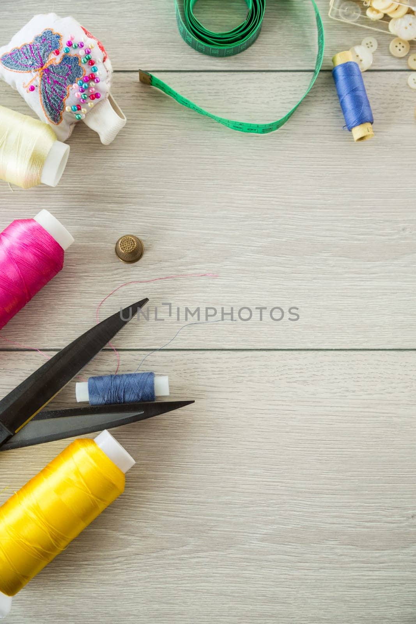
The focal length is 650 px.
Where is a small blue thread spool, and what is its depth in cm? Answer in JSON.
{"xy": [123, 389], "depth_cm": 39.4}
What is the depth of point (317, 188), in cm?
42.9
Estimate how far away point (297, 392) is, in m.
0.418
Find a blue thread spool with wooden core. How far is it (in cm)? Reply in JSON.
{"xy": [353, 96], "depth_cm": 41.7}
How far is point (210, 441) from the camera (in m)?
0.413
